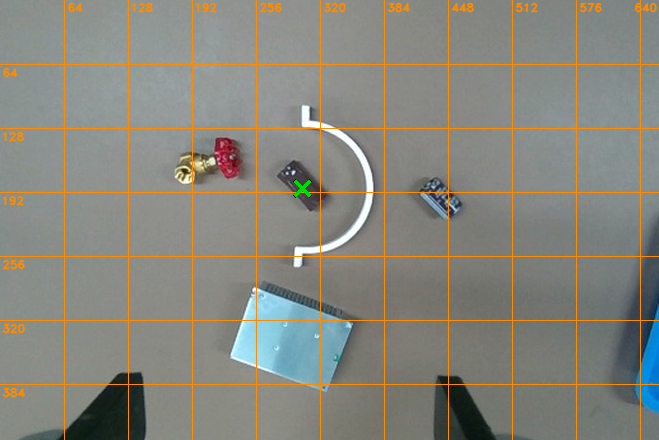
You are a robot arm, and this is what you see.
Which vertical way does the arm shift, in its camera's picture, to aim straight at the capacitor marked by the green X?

up

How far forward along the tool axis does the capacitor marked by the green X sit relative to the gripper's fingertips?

roughly 17.4 inches

